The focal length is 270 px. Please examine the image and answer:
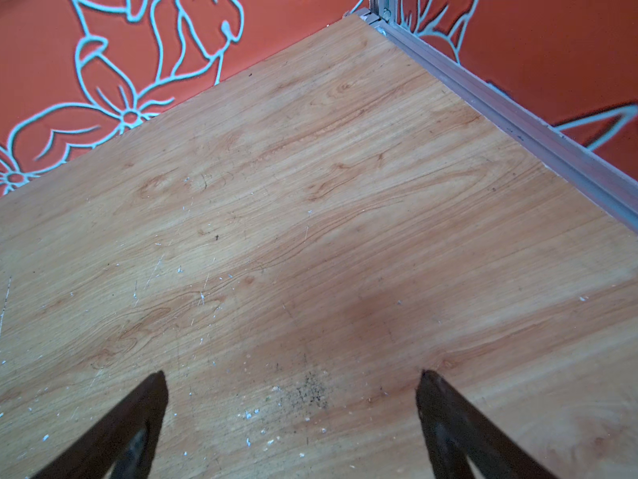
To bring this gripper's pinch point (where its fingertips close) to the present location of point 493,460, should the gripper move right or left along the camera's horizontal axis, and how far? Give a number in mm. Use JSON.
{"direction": "right", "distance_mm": 50}

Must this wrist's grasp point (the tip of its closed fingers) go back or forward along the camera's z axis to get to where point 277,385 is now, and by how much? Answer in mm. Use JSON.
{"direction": "forward", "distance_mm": 99}

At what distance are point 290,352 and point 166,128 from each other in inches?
14.45

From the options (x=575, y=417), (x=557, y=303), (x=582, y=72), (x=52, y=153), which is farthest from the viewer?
(x=52, y=153)

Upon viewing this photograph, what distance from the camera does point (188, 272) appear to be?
25.5 cm

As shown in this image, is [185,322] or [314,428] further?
[185,322]

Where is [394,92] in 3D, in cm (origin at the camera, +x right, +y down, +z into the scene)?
(8.5, -15.8, 31.4)

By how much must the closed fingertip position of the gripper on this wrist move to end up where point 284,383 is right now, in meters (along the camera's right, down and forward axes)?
(-0.015, 0.049, 0.099)

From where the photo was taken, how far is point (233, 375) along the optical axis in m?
0.203

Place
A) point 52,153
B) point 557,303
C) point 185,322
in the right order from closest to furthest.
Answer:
point 557,303 → point 185,322 → point 52,153

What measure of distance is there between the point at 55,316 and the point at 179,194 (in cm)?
17.8

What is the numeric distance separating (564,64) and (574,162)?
8.7cm

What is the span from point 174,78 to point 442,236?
45.9 centimetres

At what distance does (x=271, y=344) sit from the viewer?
0.209 m

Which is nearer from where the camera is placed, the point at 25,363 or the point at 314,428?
the point at 314,428

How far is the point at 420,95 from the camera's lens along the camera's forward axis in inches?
11.93

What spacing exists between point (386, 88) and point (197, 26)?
0.987 ft

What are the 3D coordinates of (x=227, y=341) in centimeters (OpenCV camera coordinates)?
(-7.6, 7.8, 21.6)

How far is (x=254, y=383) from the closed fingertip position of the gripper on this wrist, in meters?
0.121

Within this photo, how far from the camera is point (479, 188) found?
23.7 cm

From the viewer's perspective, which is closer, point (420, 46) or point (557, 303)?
point (557, 303)

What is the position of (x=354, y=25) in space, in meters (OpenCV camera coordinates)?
(0.051, -0.302, 0.403)

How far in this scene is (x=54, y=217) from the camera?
0.343 m

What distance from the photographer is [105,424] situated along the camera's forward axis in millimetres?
65

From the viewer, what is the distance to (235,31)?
40.4 cm

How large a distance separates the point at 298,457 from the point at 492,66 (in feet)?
1.402

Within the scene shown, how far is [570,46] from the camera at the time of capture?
26.3cm
